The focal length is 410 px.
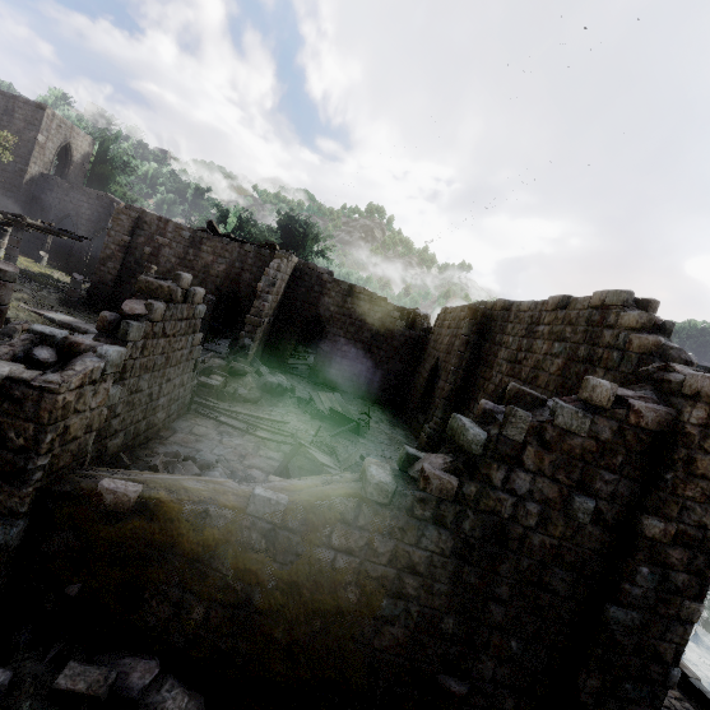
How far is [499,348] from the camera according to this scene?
1372cm

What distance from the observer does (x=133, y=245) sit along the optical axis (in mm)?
24492

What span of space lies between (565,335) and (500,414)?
4.71 metres

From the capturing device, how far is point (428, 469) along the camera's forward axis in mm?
6183

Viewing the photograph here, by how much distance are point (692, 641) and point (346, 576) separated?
25.0 meters

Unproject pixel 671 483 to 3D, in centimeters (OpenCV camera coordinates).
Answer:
(463, 187, 595)

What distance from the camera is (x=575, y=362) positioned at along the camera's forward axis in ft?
30.4

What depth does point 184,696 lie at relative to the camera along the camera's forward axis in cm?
581

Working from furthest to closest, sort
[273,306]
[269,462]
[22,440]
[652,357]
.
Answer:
[273,306]
[269,462]
[652,357]
[22,440]

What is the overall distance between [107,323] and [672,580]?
33.4 feet

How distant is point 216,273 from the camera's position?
24.9 meters

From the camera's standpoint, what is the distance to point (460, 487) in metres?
6.24

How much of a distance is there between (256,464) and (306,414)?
6676 millimetres

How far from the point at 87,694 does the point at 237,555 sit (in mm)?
2200

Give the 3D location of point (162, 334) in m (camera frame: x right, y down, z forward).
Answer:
(-4.25, -0.47, 9.14)

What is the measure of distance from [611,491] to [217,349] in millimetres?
23314

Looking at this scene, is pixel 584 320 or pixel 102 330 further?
pixel 584 320

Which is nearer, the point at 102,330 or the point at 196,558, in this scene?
the point at 196,558

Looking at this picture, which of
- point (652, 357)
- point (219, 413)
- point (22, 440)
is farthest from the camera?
point (219, 413)

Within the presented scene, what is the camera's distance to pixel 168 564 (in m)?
6.18

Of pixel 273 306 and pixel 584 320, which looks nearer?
pixel 584 320

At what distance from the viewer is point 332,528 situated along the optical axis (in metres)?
6.22

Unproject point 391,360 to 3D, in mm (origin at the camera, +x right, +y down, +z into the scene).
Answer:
(2389, 272, 25843)
